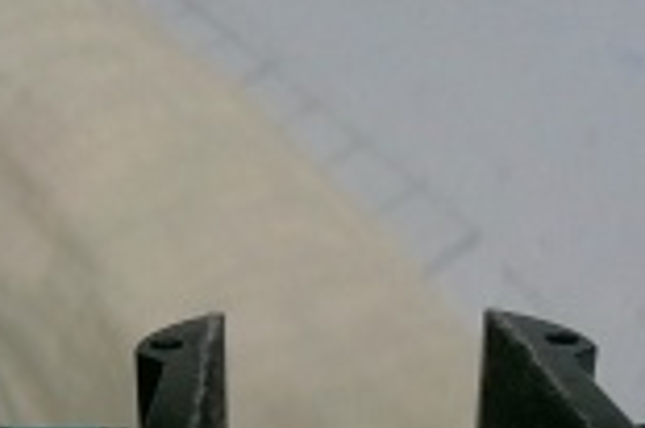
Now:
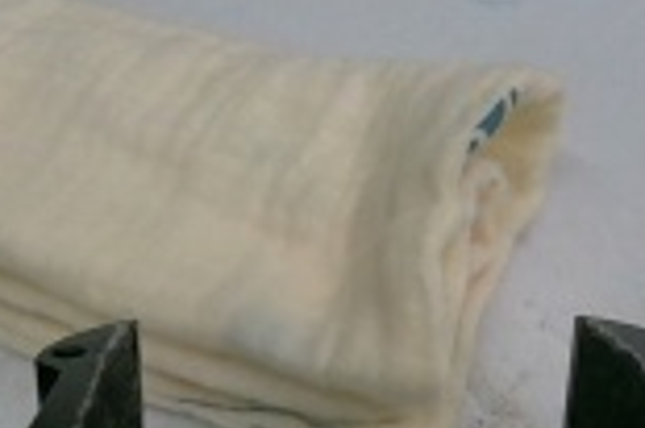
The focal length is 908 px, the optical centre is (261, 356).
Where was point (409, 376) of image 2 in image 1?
out of view
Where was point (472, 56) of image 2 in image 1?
[612, 116]
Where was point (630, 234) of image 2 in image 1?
out of view
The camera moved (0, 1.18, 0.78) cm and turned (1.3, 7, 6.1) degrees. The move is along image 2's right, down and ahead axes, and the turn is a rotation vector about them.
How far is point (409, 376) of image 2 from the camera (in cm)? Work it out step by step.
Same point in image 1: out of view, so can't triangulate
Depth by eye ≈ 13.4 cm
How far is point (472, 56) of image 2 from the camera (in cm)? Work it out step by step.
Same point in image 1: (612, 116)
Lens distortion: small
Without the rotation = (612, 116) rotated by (-1.3, -7, -6.1) degrees = (463, 118)
Disparity in y = 118 − 56 = 62 px
Pixels from centre = 118 − 356 = -238 px
Depth = (focal length × move down − pixels from centre × move ahead) ÷ disparity = (908 × 1.18 − (-238) × 0.78) ÷ 62 = (1071.44 − (-185.64)) ÷ 62 = 1257.08 ÷ 62 = 20.3 cm
